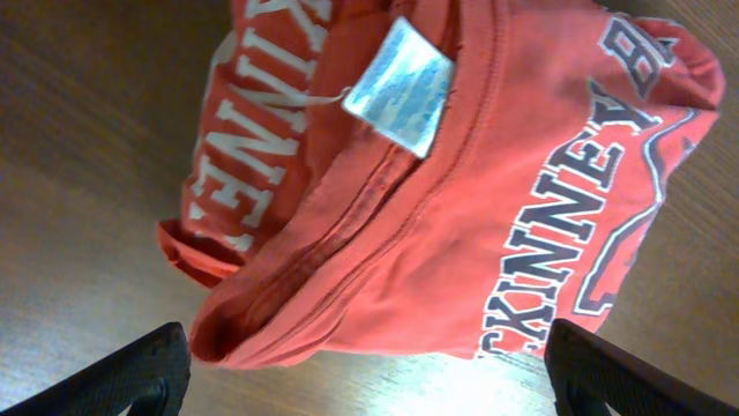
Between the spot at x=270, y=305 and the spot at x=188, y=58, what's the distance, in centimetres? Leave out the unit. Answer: 15.4
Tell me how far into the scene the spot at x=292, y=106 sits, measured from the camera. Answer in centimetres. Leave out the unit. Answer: 16.7
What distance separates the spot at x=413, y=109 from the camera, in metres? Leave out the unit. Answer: 0.126
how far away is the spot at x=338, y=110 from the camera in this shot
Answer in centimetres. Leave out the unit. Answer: 13.5
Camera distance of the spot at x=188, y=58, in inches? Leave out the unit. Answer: 8.4
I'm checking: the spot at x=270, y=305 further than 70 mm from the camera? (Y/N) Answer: Y
